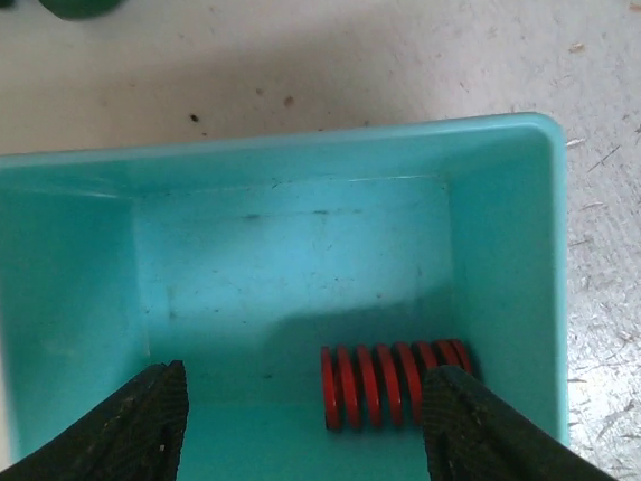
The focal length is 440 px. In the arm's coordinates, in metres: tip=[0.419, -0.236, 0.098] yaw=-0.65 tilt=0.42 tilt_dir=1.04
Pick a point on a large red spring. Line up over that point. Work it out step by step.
Large red spring: pixel (364, 382)
Going straight down, the gripper lands at: (322, 315)
Offset right in the image ≈ 0.015 m
Offset up in the image ≈ -0.018 m
Image right, in the arm's axes = (cos(yaw), sin(yaw)) = (cos(-0.65), sin(-0.65)) = (0.796, -0.605)
Image up, in the arm's axes = (-sin(yaw), cos(yaw)) = (0.605, 0.796)
Move = offset right × image right + offset up × image up = 0.015 × (0.796, -0.605) + (-0.018) × (0.605, 0.796) = (0.001, -0.023) m
New position = tip + move = (0.419, -0.236) + (0.001, -0.023) = (0.420, -0.259) m
Distance to move = √(0.001² + (-0.023)²) = 0.023 m
Already lined up (within 0.02 m)? 0.023 ≥ 0.02, so no
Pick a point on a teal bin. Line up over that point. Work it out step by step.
Teal bin: pixel (229, 258)
Going straight down, the gripper lands at: (322, 315)
Offset right in the image ≈ -0.038 m
Offset up in the image ≈ 0.023 m
Image right, in the arm's axes = (cos(yaw), sin(yaw)) = (cos(-0.65), sin(-0.65)) = (0.796, -0.605)
Image up, in the arm's axes = (-sin(yaw), cos(yaw)) = (0.605, 0.796)
Move = offset right × image right + offset up × image up = -0.038 × (0.796, -0.605) + 0.023 × (0.605, 0.796) = (-0.016, 0.041) m
New position = tip + move = (0.419, -0.236) + (-0.016, 0.041) = (0.403, -0.195) m
Distance to move = √((-0.016)² + 0.041²) = 0.044 m
Already lined up (within 0.02 m)? 0.044 ≥ 0.02, so no
